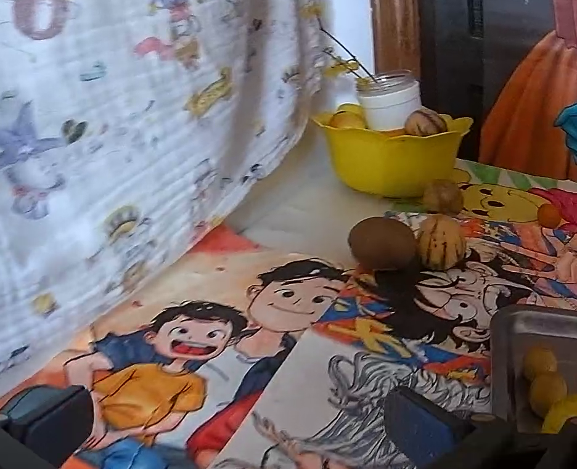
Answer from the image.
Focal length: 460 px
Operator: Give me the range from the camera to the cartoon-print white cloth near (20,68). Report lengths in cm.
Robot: 20.6
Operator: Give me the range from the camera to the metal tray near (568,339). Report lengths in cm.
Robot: 31.1
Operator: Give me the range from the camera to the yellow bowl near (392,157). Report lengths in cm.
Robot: 53.3
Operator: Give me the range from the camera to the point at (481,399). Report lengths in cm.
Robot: 26.5
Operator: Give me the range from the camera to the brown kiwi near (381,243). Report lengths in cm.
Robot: 40.7
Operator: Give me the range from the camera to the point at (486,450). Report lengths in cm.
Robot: 7.7
